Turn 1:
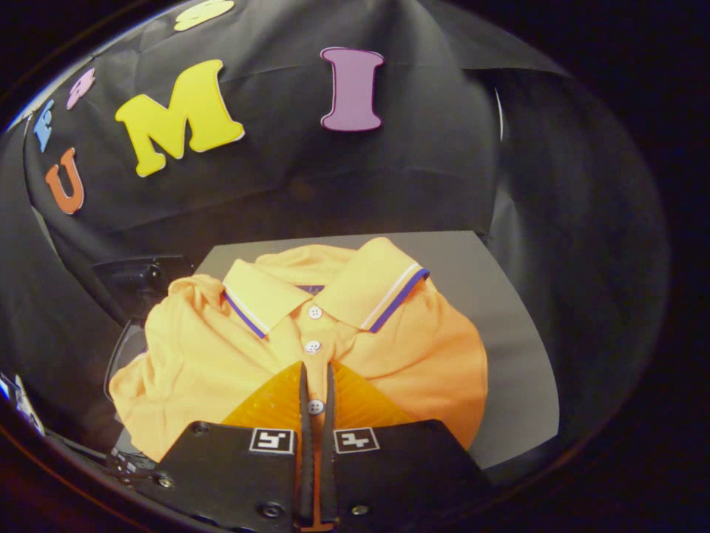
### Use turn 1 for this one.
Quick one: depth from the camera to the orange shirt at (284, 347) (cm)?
The range from the camera to the orange shirt at (284, 347) is 14.1 cm.

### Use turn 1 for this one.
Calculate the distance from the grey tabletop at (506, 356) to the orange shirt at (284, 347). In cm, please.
The distance of the grey tabletop at (506, 356) from the orange shirt at (284, 347) is about 16.2 cm.

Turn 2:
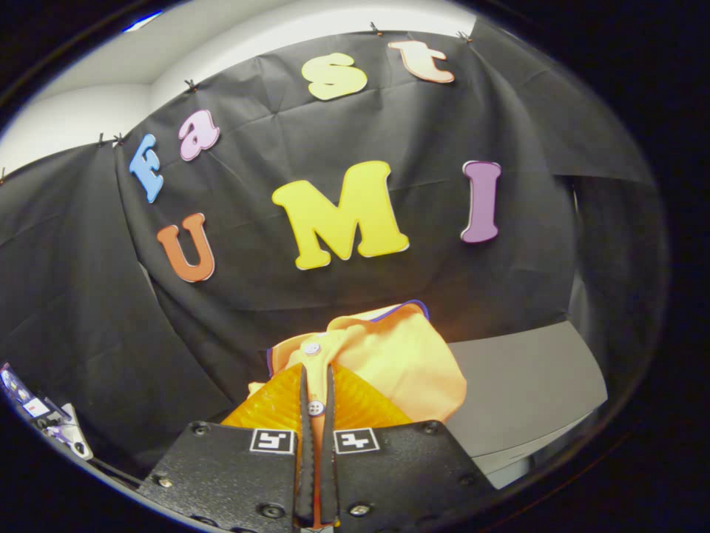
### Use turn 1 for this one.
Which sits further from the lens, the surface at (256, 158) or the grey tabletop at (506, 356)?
Comparing the surface at (256, 158) and the grey tabletop at (506, 356), the more distant object is the surface at (256, 158).

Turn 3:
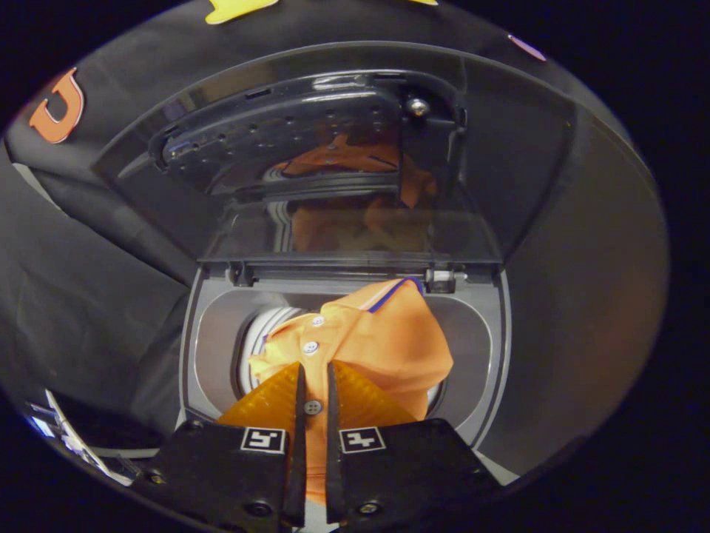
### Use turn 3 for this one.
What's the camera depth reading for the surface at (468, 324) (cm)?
Looking through the camera, the surface at (468, 324) is about 21.8 cm away.

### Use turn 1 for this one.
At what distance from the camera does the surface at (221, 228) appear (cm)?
The surface at (221, 228) is at a depth of 61.2 cm.

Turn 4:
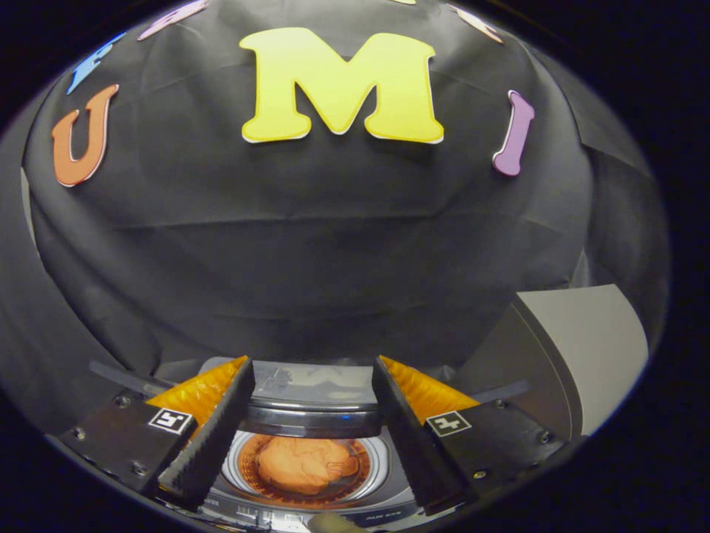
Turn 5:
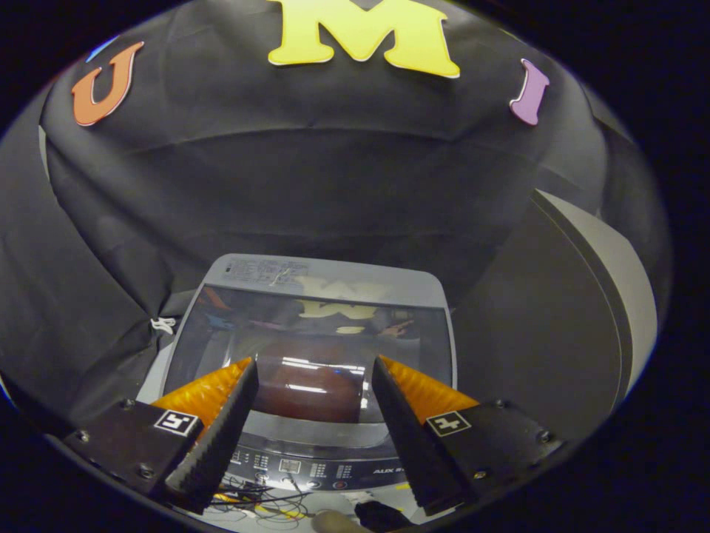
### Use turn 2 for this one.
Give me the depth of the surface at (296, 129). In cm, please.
In camera coordinates, the surface at (296, 129) has a depth of 57.8 cm.

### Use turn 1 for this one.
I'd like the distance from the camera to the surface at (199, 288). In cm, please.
From where the picture was taken, the surface at (199, 288) is about 17.4 cm away.

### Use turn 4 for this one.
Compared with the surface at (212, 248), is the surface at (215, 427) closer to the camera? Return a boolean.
True

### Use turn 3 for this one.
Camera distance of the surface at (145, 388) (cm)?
By my estimate, the surface at (145, 388) is 71.1 cm from the camera.

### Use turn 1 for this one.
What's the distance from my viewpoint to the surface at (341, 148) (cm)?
The camera's distance to the surface at (341, 148) comes out to 51.5 cm.

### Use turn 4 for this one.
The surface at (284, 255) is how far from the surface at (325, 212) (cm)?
The distance from the surface at (325, 212) to the surface at (284, 255) is 13.6 cm.

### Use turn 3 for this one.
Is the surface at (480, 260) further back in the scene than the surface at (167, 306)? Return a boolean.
False

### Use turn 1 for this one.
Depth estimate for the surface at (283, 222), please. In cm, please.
The distance between the lens and the surface at (283, 222) is 63.8 cm.

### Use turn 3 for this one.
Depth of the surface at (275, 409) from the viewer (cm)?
The distance between the lens and the surface at (275, 409) is 8.2 cm.

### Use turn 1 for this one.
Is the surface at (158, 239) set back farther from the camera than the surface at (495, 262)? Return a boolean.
True

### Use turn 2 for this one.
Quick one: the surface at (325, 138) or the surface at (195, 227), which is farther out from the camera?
Comparing the surface at (195, 227) with the surface at (325, 138), the object at greater depth is the surface at (195, 227).

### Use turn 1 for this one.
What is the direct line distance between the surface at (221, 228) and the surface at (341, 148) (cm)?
The distance of the surface at (221, 228) from the surface at (341, 148) is about 42.4 cm.

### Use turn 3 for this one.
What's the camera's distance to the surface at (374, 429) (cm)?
The surface at (374, 429) has a depth from the camera of 6.7 cm.

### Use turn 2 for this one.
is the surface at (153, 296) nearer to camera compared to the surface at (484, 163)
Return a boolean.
False

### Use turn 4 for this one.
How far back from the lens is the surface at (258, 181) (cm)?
The distance between the lens and the surface at (258, 181) is 37.5 cm.

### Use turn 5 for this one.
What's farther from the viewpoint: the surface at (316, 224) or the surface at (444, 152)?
Between the surface at (316, 224) and the surface at (444, 152), the more distant from the lens is the surface at (316, 224).

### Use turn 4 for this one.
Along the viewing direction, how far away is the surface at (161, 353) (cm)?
Along the camera's viewing axis, the surface at (161, 353) is 61.5 cm out.

